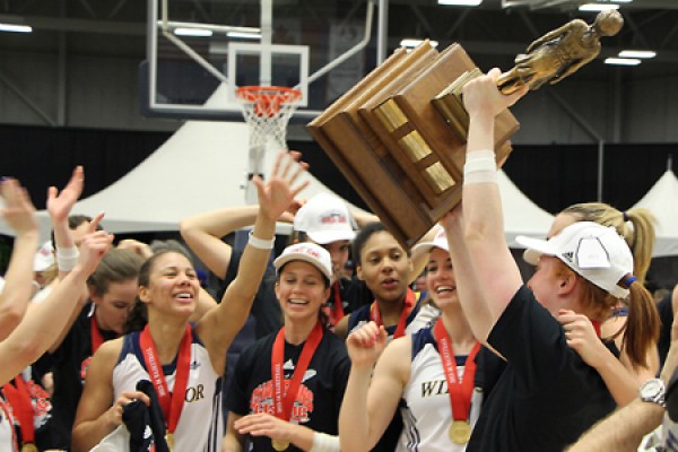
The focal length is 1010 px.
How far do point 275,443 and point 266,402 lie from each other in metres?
0.18

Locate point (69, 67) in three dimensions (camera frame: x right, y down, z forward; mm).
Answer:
(-5378, -3168, 20125)

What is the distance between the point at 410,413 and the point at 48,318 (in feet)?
4.01

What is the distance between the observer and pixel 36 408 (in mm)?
3629

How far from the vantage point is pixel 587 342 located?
234 cm

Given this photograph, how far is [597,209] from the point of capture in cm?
322

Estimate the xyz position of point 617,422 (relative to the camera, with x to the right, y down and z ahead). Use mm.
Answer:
(431, 303, 1559)

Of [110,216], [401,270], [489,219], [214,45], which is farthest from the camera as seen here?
[110,216]

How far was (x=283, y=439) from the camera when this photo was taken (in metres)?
3.51

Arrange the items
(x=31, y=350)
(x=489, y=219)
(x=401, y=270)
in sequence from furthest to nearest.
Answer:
(x=401, y=270), (x=31, y=350), (x=489, y=219)

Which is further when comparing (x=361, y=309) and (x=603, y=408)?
(x=361, y=309)

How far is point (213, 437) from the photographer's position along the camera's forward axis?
12.9ft

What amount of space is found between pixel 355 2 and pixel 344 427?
5532 mm

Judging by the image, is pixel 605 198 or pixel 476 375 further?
pixel 605 198

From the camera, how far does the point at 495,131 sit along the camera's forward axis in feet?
8.30

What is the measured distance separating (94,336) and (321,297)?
1.03 metres

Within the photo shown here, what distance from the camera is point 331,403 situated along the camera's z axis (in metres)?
3.70

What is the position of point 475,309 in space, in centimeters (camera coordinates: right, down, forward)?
(34, 21, 251)

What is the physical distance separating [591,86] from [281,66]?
1511 cm

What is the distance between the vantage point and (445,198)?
2506 mm

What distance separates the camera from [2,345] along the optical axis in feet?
9.55

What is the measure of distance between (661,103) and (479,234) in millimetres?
19824

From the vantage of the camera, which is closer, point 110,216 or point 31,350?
point 31,350
